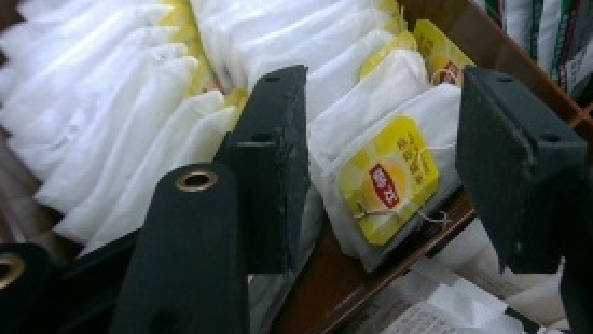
distance camera the yellow-tagged tea bag located at [387, 177]
Use centimetres. Answer in a sentence. The camera is 12.8 centimetres from the yellow-tagged tea bag located at [387, 177].
Could you tell me the width of the yellow-tagged tea bag located at [387, 177], in centimetres? Tell me briefly. Something like 2.8 centimetres.
